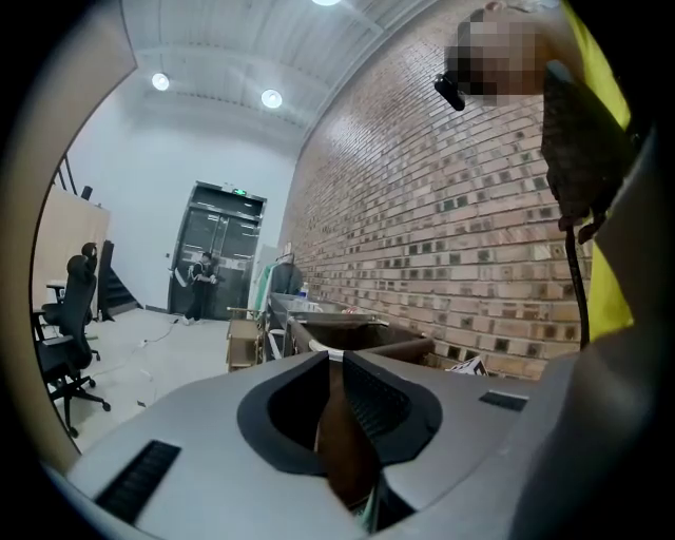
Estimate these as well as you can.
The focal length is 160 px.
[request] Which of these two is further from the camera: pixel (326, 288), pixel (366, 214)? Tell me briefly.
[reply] The more distant is pixel (326, 288).
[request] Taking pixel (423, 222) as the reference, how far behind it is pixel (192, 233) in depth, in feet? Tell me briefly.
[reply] Close to 7.6 ft.
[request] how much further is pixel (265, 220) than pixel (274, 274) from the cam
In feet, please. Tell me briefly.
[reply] Pixel (265, 220) sits 7.0 ft further back.
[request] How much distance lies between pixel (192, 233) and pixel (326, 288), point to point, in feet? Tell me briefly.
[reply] approx 12.7 ft
